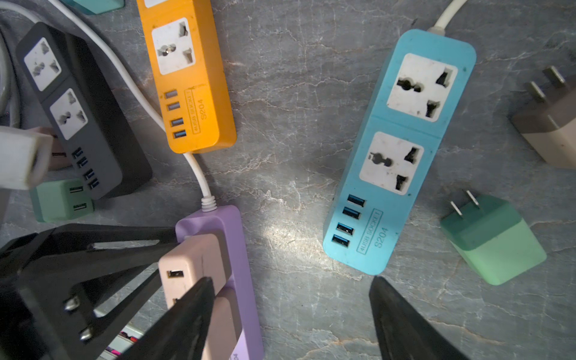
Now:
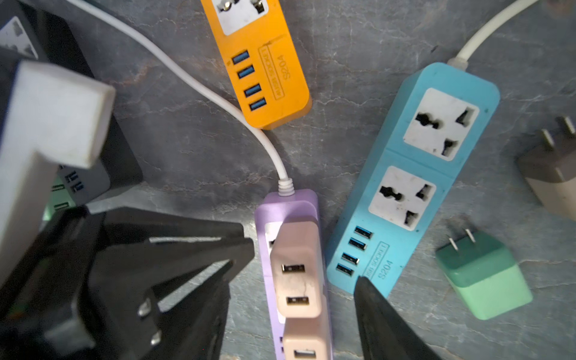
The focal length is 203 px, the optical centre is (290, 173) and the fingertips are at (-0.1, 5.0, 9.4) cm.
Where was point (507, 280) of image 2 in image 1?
[516, 240]
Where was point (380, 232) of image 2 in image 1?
[372, 198]
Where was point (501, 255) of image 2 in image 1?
[505, 212]
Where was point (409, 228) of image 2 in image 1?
[401, 192]
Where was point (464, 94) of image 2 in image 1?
[441, 56]
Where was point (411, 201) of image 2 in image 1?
[400, 165]
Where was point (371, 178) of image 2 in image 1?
[359, 145]
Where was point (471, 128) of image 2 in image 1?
[451, 88]
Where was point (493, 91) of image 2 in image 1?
[469, 50]
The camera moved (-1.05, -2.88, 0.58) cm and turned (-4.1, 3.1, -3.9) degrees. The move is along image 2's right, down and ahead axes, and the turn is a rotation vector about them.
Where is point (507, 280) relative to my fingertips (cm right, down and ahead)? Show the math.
Match in image 1: (516, 240)
Lens distortion: small
Without the rotation = (516, 240) rotated by (4.1, -3.1, 3.9) degrees = (484, 235)
Shift in y = 235 − 280 = -45 px
Pixels from centre = 235 − 173 = 62 px
Depth = (focal length × move down − pixels from centre × move ahead) ÷ shift = (203 × (-2.88) − 62 × 0.58) ÷ (-45) = (-584.64 − 35.96) ÷ (-45) = -620.6 ÷ (-45) = 13.8 cm
Right of the camera ≈ 14.8 cm
Down from the camera ≈ 6.8 cm
Offset = (right, down, depth) − fingertips = (14.8, 6.8, 13.8) − (-0.1, 5.0, 9.4) = (14.9, 1.8, 4.4) cm
Between the fingers? no
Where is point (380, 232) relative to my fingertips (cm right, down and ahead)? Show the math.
Match in image 1: (372, 198)
Lens distortion: small
Without the rotation = (372, 198) rotated by (4.1, -3.1, 3.9) degrees = (358, 188)
Shift in y = 188 − 232 = -44 px
Pixels from centre = 188 − 173 = 15 px
Depth = (focal length × move down − pixels from centre × move ahead) ÷ shift = (203 × (-2.88) − 15 × 0.58) ÷ (-44) = (-584.64 − 8.7) ÷ (-44) = -593.34 ÷ (-44) = 13.5 cm
Right of the camera ≈ 6.0 cm
Down from the camera ≈ 3.6 cm
Offset = (right, down, depth) − fingertips = (6.0, 3.6, 13.5) − (-0.1, 5.0, 9.4) = (6.1, -1.4, 4.1) cm
Between the fingers? no
